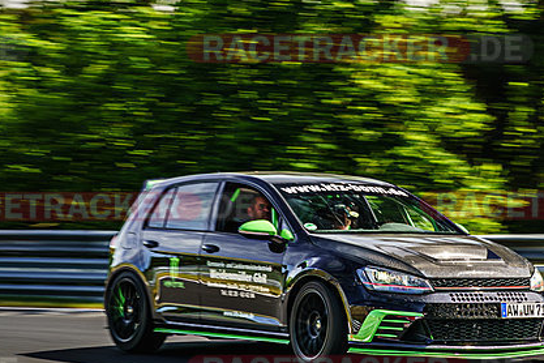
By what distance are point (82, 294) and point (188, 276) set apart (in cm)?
689

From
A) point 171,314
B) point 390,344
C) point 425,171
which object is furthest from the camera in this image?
point 425,171

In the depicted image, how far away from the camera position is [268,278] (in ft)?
39.7

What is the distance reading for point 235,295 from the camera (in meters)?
12.5

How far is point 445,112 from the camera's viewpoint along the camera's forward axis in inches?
863

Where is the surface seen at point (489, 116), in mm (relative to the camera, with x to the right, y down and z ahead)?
(3309, -984, 22611)

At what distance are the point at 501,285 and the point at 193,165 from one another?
11344mm

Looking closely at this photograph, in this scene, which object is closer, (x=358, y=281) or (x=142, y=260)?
(x=358, y=281)

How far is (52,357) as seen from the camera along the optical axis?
13073 millimetres

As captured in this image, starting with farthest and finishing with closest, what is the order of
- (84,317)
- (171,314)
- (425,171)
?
1. (425,171)
2. (84,317)
3. (171,314)

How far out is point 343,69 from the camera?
72.0 ft

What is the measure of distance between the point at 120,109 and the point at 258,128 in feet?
7.56

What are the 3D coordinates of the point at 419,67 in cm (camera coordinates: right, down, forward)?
(218, -169, 2213)

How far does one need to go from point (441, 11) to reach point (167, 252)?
1058cm

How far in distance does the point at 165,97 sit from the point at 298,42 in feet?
7.12

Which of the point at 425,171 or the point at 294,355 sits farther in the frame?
the point at 425,171

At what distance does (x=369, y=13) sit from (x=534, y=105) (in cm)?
299

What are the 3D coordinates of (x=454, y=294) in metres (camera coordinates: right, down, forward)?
(1.37, 0.84, 11.11)

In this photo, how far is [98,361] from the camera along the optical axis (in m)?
12.8

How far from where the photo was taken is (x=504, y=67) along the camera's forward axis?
22986 millimetres

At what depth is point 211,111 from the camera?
73.5 ft

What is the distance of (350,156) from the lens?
21.7m

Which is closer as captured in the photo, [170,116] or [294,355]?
[294,355]
